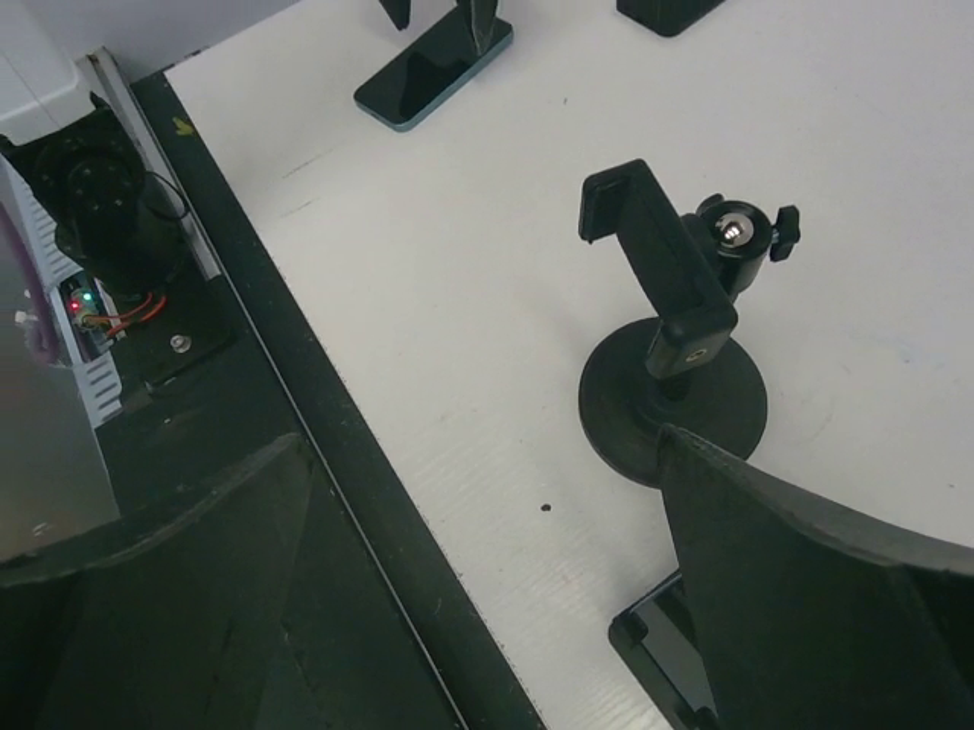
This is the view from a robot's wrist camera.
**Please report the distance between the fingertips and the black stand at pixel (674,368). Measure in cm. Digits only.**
8.8

